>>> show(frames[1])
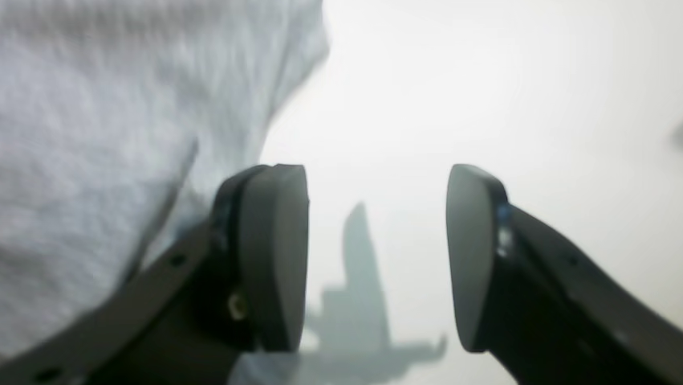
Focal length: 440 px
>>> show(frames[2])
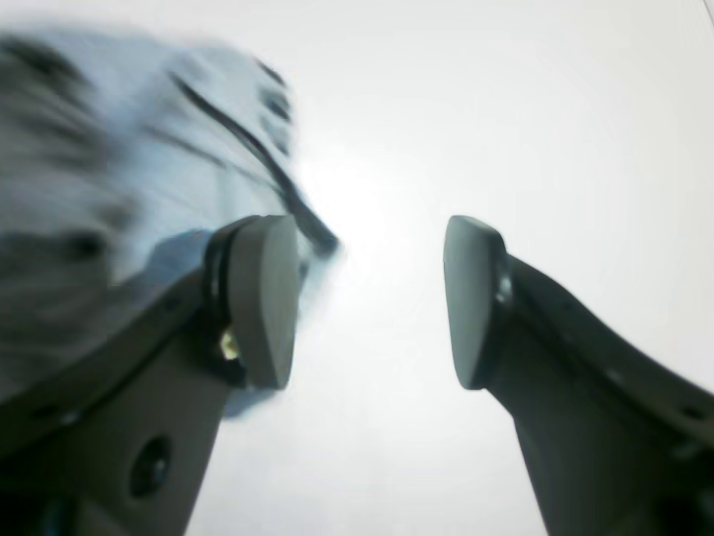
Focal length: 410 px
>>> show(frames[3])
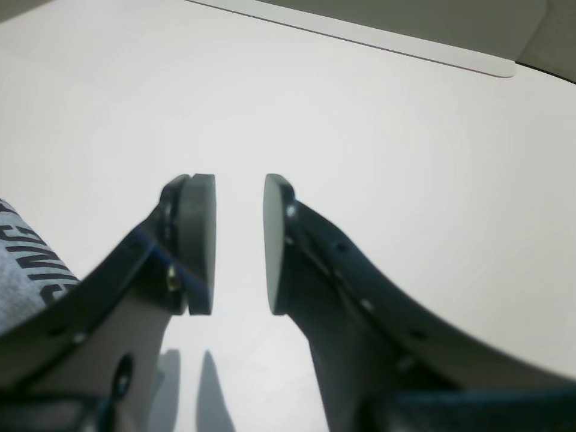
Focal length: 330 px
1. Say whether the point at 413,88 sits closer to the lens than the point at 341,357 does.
no
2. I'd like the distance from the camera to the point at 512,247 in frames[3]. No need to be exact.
0.30 meters
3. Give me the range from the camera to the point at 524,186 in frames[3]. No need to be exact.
0.35 meters
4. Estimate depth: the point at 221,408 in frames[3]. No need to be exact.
0.19 meters
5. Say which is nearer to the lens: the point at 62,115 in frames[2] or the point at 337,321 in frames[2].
the point at 62,115 in frames[2]
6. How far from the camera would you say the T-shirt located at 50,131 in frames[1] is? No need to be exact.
0.17 meters
